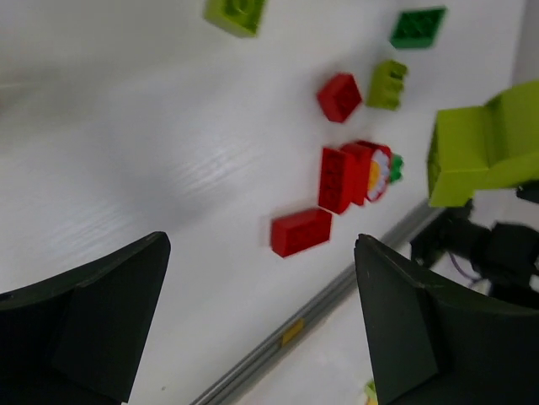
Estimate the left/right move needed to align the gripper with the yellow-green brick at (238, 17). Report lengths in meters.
0.015 m to the left.
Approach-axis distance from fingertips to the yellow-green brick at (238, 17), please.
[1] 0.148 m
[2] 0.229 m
[1]
